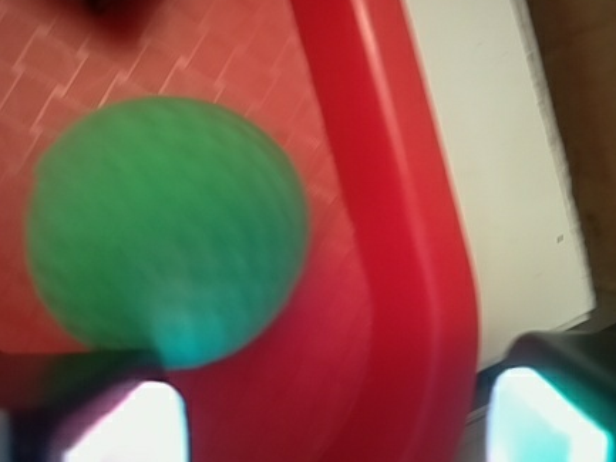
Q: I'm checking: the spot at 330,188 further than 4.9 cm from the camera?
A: yes
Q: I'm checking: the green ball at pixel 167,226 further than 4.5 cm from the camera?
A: yes
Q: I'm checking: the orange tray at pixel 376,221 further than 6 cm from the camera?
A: yes
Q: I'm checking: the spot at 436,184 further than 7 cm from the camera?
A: yes
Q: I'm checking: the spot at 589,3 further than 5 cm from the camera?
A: yes
